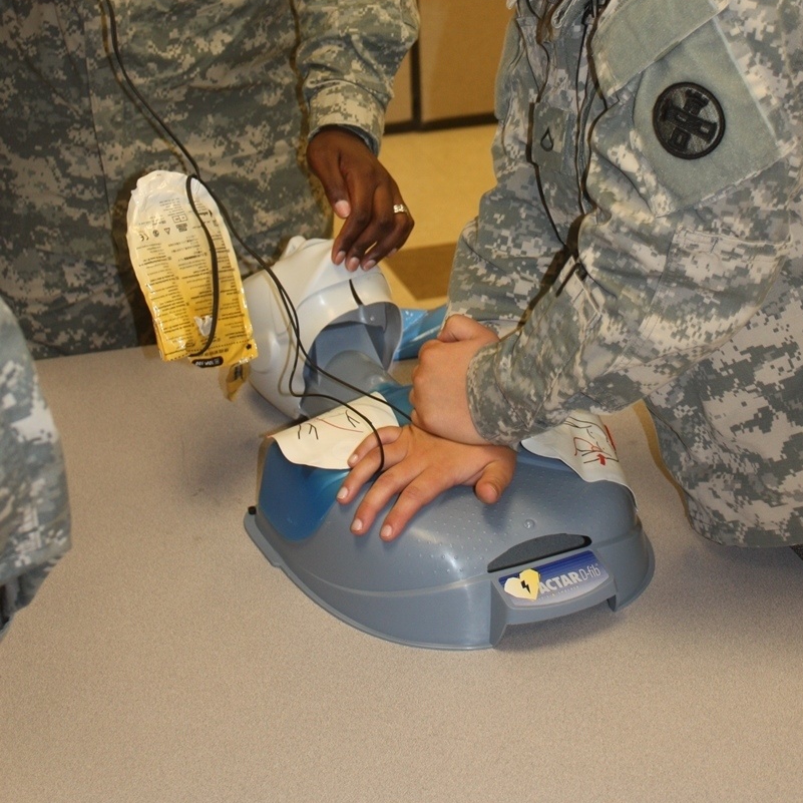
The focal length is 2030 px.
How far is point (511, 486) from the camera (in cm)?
198.2
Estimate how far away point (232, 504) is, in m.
2.128
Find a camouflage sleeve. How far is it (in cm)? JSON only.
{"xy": [663, 202], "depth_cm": 178.4}
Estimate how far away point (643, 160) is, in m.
1.798
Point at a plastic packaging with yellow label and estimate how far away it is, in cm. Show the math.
Location: (186, 271)
Edge pixels: (154, 171), (220, 365)
Size in pixels = √((220 − 154)² + (365 − 171)²) = 205 px
Real size ≈ 20.8 cm
Distance from the camera = focal length × real size ÷ size in pixels = 2030 × 20.8 ÷ 205 = 206.0 cm
